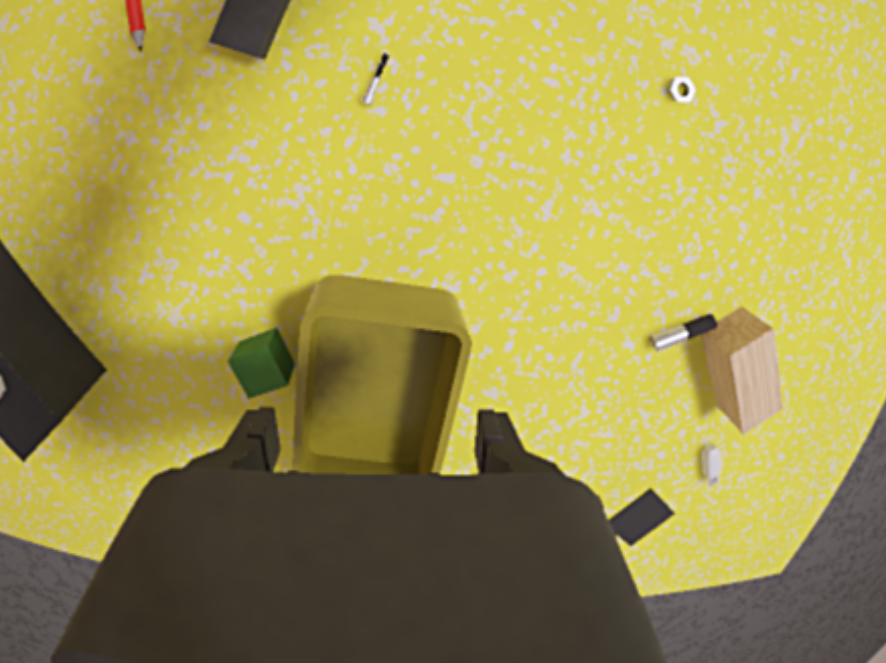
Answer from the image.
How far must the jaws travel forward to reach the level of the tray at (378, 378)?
4.2 inches
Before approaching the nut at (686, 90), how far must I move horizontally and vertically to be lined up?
6.2 inches right, 5.0 inches up
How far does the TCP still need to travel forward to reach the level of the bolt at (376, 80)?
4.1 inches
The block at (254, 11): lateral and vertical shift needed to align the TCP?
2.2 inches left, 6.1 inches up
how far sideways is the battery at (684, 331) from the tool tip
6.9 inches right
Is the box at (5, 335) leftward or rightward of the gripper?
Left
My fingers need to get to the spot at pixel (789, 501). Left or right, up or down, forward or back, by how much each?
14.4 inches right, 7.6 inches down, 4.9 inches forward
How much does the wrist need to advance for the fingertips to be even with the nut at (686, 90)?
4.3 inches
